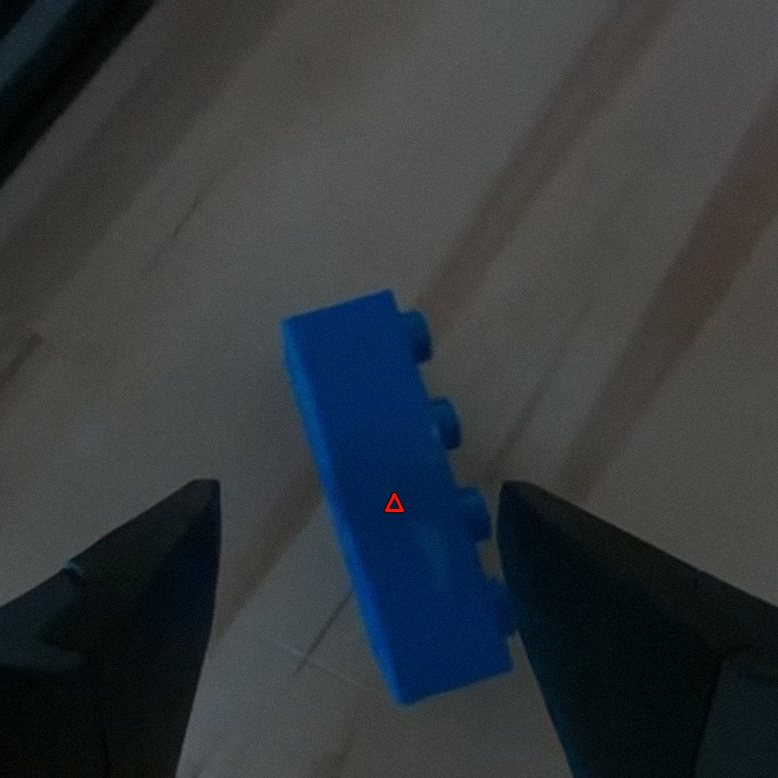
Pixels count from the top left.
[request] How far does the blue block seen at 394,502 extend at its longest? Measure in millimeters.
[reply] 63 millimeters, roughly.
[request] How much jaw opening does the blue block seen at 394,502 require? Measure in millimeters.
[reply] 21 millimeters
